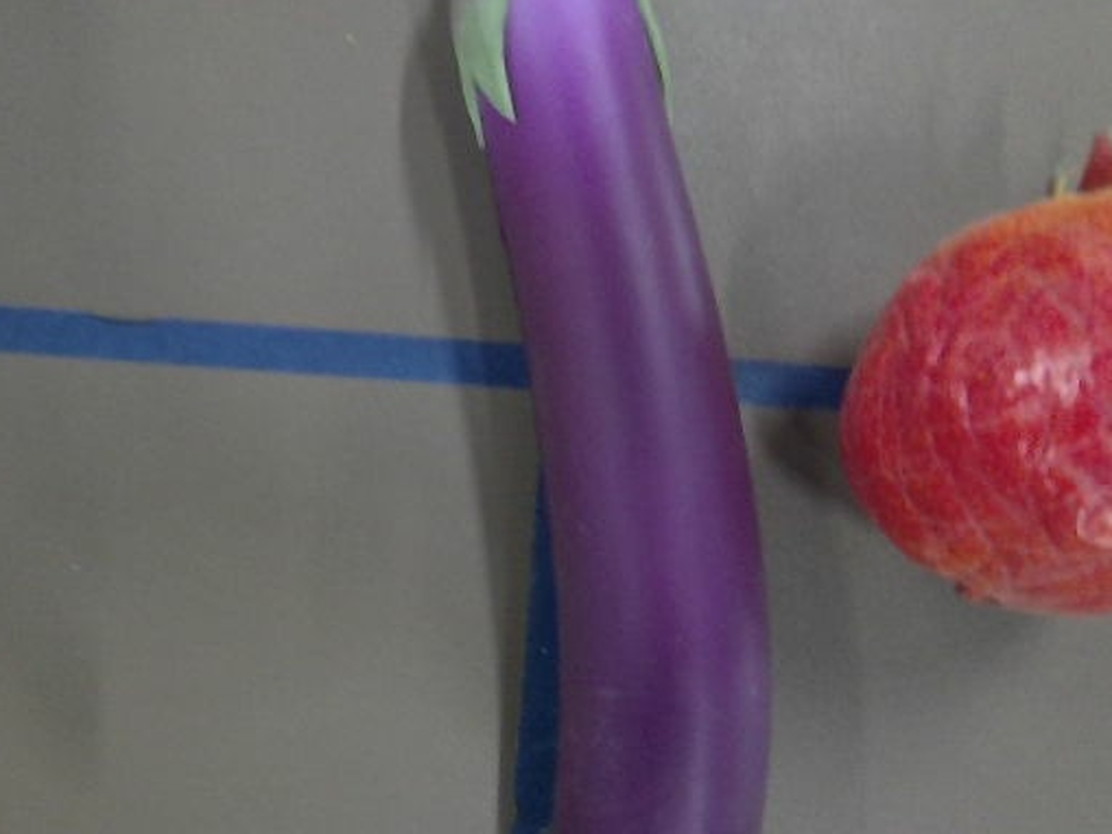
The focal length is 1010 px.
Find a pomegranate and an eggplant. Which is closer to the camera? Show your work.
Pomegranate: pixel (986, 400), depth: about 16.8 cm
Eggplant: pixel (645, 474), depth: about 19.2 cm
Compare the depths: 16.8 < 19.2
Closer: pomegranate
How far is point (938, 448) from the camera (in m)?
0.18
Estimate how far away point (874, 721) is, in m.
0.23
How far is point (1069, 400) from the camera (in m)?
0.16
